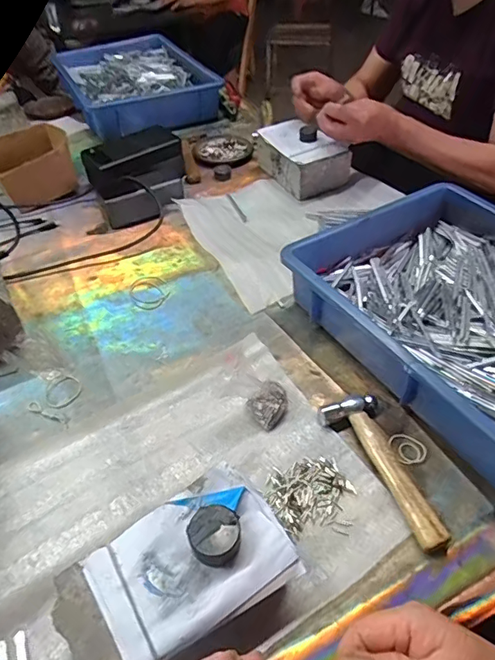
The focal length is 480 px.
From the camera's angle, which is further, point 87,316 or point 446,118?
point 446,118

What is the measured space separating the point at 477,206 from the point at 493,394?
0.284m

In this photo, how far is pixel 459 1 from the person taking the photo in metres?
0.741

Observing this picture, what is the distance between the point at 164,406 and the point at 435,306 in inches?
12.68

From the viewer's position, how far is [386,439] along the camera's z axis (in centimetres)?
46.3

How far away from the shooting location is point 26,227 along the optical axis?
71.1 centimetres

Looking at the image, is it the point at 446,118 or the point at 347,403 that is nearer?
the point at 347,403

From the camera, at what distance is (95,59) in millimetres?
1119

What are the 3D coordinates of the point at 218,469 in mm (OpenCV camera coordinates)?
(-24, 116, 397)

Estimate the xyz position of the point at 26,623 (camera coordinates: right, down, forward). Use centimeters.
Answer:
(-16.5, 21.9, 35.7)

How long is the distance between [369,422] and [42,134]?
716 millimetres

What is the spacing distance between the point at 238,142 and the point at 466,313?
0.551m

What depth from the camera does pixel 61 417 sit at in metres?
0.490

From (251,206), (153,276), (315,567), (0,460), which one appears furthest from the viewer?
(251,206)

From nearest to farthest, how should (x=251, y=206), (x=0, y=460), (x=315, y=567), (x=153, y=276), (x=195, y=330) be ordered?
(x=315, y=567) < (x=0, y=460) < (x=195, y=330) < (x=153, y=276) < (x=251, y=206)

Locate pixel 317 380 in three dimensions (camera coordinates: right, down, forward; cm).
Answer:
(7.6, 5.5, 52.1)

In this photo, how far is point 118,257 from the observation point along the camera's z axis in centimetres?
67.8

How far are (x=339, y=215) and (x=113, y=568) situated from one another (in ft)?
1.845

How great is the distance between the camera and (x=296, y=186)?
2.481 feet

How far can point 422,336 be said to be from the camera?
504mm

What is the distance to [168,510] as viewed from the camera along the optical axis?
0.378 metres

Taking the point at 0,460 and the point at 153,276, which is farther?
the point at 153,276

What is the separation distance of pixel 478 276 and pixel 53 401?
0.503 meters
